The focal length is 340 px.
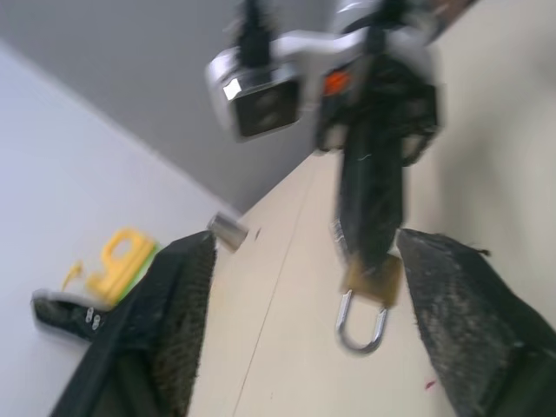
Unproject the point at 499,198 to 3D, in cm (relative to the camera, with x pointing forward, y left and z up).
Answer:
(22.9, -14.9, 0.8)

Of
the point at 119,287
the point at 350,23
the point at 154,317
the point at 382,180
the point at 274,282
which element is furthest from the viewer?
the point at 119,287

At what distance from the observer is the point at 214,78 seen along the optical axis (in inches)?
6.82

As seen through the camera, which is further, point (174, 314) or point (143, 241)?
point (143, 241)

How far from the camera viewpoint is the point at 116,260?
583mm

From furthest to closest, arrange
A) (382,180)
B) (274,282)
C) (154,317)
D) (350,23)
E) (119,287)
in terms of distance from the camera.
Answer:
(119,287) > (274,282) > (350,23) > (382,180) > (154,317)

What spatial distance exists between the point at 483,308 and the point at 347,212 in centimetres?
8.8

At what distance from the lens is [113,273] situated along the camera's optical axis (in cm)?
56.2

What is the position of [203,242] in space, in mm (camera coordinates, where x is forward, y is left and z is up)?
(92, 20, -9)

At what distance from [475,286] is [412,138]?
12.1 cm

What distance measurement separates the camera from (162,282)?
0.069 metres

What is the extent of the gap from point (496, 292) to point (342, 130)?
0.123 meters

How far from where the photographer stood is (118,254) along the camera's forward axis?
0.595m

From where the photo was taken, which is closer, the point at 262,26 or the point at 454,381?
the point at 454,381

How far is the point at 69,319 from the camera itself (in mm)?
515

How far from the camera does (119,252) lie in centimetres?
59.8

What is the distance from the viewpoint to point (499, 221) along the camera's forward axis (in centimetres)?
21.7

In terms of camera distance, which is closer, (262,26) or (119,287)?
(262,26)

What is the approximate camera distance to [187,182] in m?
0.813

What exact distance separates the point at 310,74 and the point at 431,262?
4.92 inches

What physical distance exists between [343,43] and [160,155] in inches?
27.89

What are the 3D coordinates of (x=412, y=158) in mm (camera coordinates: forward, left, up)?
(187, -73, 28)

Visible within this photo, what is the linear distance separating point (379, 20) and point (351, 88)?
0.056m
